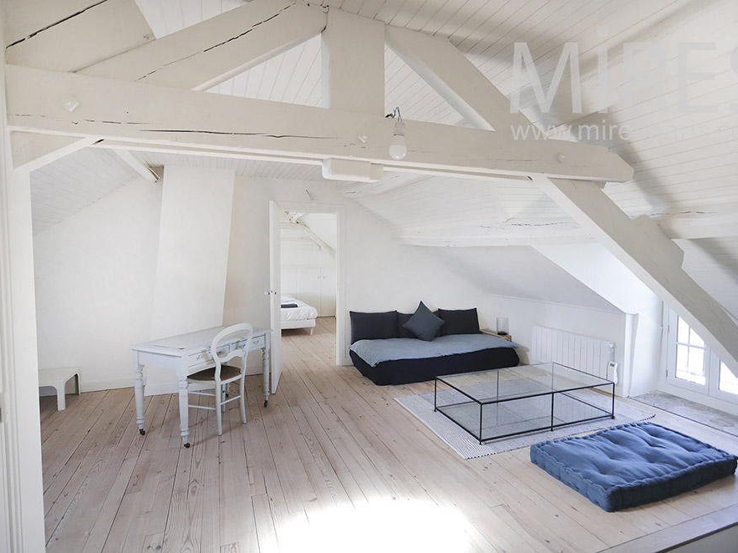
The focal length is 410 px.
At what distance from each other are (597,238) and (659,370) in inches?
129

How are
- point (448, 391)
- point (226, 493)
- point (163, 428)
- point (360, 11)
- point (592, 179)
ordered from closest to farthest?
point (360, 11)
point (592, 179)
point (226, 493)
point (163, 428)
point (448, 391)

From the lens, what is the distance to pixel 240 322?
16.7 ft

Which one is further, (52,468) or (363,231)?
(363,231)

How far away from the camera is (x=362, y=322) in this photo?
218 inches

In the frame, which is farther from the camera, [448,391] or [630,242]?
[448,391]

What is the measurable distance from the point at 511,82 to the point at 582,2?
0.62m

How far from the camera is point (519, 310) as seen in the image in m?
5.59

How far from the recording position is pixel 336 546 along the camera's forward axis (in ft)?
6.99

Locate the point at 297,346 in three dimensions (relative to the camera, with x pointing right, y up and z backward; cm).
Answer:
(-117, -115, -673)

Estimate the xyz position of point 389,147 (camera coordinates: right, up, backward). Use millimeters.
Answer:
(82, 519, -1628)

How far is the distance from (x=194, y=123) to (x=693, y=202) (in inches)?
101

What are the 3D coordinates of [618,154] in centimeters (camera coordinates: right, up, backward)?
(139, 67, -221)

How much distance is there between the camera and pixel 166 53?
1.44 metres

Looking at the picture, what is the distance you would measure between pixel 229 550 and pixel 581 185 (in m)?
2.58

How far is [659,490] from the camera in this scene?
2463 mm

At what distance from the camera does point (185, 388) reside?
3.30 metres

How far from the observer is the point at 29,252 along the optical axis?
1420 mm

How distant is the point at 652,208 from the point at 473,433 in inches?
85.0

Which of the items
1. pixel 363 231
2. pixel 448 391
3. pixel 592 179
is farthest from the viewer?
pixel 363 231

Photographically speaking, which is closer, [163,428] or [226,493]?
[226,493]

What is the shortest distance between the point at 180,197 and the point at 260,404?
2.36 metres

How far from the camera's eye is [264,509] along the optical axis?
2444 mm
